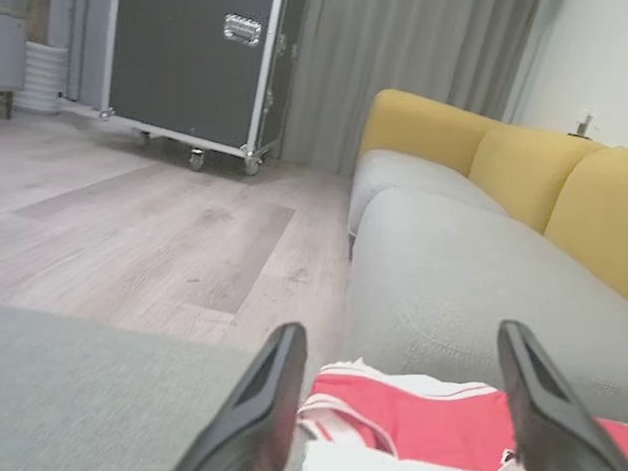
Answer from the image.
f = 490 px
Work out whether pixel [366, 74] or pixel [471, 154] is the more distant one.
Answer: pixel [366, 74]
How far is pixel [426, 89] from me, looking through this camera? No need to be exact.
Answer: 3.6 meters
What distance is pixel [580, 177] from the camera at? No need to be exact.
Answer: 1.5 meters
